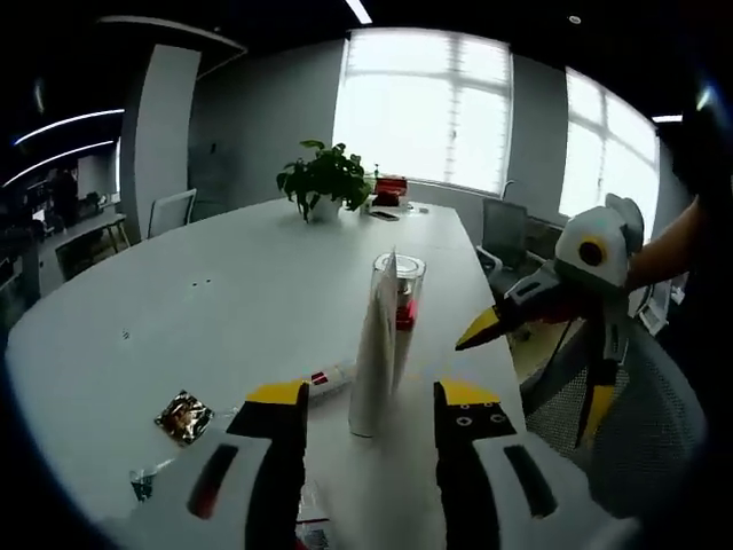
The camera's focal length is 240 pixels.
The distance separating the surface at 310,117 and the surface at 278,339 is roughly 262.5 cm.
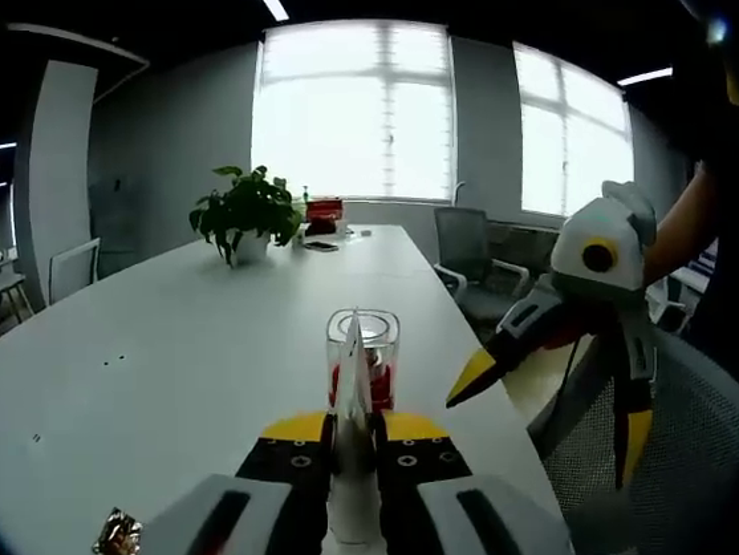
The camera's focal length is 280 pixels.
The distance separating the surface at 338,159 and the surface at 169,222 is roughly 181.6 cm.
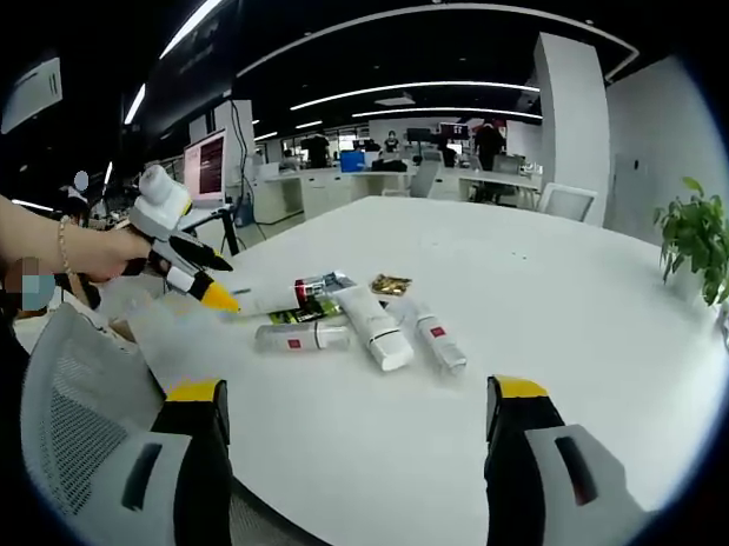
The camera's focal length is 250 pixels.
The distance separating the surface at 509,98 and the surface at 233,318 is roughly 672.5 cm.
